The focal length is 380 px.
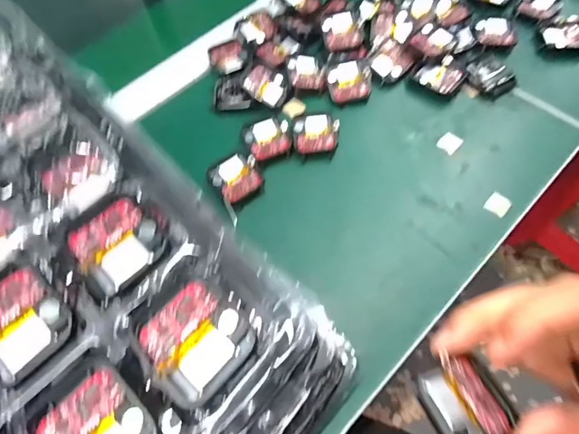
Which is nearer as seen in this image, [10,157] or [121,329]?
[121,329]

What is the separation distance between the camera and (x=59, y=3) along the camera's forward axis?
0.602 meters

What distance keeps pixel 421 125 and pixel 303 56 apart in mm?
128

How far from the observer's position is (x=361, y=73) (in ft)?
1.131

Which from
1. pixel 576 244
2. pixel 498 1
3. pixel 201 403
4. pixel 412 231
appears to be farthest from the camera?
pixel 576 244

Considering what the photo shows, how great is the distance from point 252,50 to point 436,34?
176 mm

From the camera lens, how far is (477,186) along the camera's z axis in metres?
0.301

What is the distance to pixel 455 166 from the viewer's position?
1.016 ft

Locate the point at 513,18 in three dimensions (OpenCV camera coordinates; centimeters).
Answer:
(22.1, -19.6, 37.6)

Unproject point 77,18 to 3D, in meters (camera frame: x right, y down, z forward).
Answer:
(-0.364, -0.339, 0.636)

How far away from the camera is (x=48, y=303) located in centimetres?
15.2

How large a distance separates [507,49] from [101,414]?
1.387 ft

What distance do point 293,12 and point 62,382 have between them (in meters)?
0.383

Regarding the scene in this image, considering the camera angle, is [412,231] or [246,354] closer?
[246,354]

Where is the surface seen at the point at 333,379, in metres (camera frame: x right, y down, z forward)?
(0.023, 0.086, 0.200)

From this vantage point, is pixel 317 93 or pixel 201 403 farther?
pixel 317 93

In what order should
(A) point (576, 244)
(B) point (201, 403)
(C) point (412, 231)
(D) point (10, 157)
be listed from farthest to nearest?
(A) point (576, 244) > (C) point (412, 231) > (D) point (10, 157) > (B) point (201, 403)

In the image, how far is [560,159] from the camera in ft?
1.020

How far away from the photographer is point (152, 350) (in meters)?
0.141

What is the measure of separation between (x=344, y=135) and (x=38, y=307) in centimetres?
25.5

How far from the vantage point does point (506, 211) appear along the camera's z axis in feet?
0.946

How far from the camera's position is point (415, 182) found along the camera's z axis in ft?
1.001

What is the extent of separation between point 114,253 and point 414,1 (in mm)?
374
